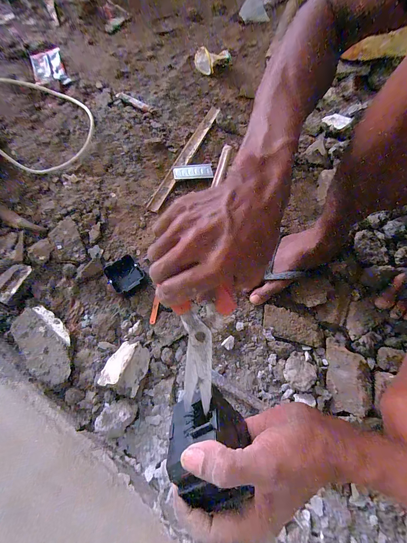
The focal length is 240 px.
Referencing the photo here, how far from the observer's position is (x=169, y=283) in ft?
0.63

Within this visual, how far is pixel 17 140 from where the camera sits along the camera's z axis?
626mm

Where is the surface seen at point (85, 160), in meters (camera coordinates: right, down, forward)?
(-0.302, -0.283, 0.620)

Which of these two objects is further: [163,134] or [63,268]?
[163,134]

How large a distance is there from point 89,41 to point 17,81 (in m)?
0.32

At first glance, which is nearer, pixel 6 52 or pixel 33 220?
pixel 33 220

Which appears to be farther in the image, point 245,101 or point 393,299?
point 245,101

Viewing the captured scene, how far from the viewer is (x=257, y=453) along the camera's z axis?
17.0cm

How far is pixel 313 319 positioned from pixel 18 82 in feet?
3.17

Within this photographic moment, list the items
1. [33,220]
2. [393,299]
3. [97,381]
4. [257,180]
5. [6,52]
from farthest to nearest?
[6,52], [33,220], [393,299], [97,381], [257,180]

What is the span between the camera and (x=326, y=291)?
1.710 feet

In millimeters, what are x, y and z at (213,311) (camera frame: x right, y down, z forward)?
(9, 36, 221)

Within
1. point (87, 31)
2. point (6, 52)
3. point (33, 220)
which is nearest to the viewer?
point (33, 220)

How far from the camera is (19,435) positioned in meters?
0.32

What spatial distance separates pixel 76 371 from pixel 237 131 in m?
0.71

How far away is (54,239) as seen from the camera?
546mm

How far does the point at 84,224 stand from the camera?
57.3 cm

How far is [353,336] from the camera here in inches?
19.46

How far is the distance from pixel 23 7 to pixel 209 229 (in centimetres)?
103.4

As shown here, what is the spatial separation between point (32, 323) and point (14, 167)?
384 millimetres

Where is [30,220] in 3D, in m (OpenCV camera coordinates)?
(-0.403, -0.119, 0.565)

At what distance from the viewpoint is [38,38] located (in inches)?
29.92

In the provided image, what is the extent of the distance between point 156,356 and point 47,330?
0.21 meters
